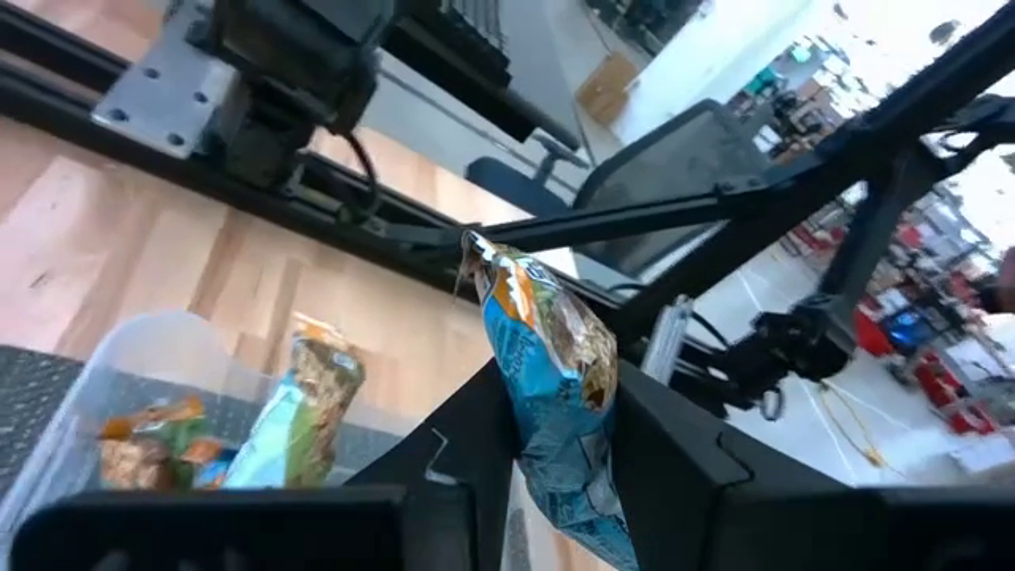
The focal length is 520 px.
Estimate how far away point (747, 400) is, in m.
0.658
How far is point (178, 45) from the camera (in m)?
0.365
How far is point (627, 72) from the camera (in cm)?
388.5
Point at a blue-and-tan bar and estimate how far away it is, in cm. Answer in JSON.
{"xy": [547, 386], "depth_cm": 8.3}
